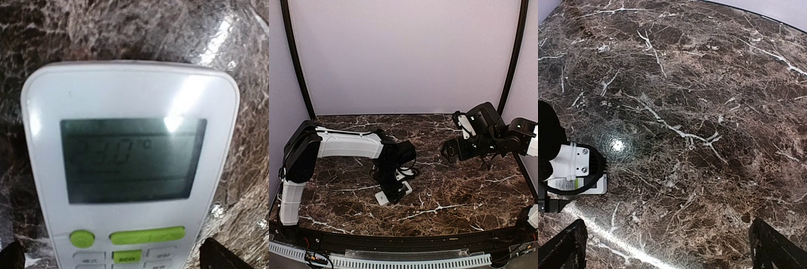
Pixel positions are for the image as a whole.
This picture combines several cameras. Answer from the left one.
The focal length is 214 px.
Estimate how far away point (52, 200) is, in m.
0.059
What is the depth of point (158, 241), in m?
0.069
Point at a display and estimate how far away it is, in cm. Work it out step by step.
Position in the image: (132, 159)
Edge pixels: (64, 162), (199, 158)
Size in pixels = sqrt((199 - 64)^2 + (162 - 158)^2) = 135 px
True size: about 3.6 cm
Distance = focal length * true size / size in pixels = 214 * 3.6 / 135 = 5.7 cm
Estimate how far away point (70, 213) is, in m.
0.061
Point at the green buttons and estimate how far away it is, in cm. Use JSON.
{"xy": [145, 235], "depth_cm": 6.7}
